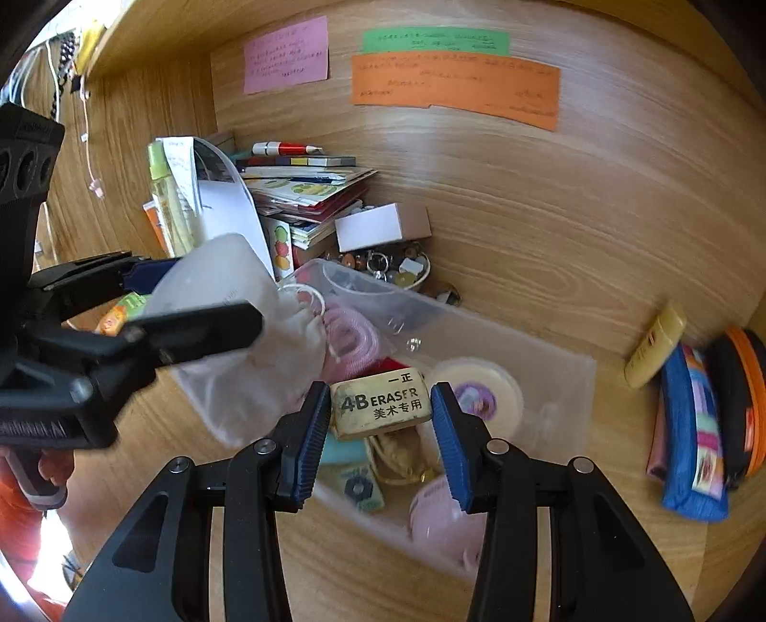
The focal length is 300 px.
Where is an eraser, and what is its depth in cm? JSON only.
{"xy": [381, 404], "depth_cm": 11.6}
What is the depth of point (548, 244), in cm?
25.3
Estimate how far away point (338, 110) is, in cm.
27.0
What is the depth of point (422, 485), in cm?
18.3
